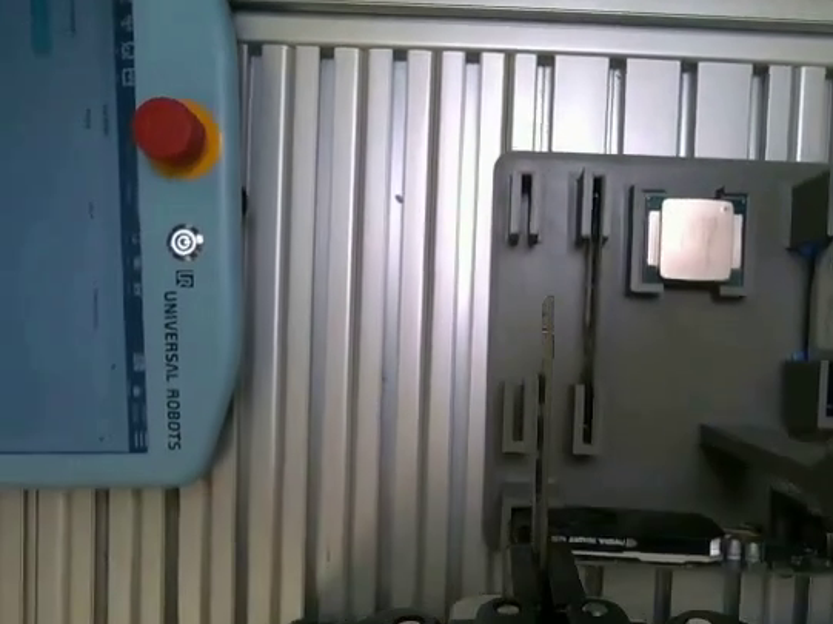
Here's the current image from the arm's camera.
Could you tell me the width of the square silver processor chip? I need it in centimetres. No need to be exact. Say it as you would aloud. Four centimetres
Distance of the square silver processor chip from the lens? I need it in centimetres. No need to be exact. Say it as you would aloud. Thirty-one centimetres
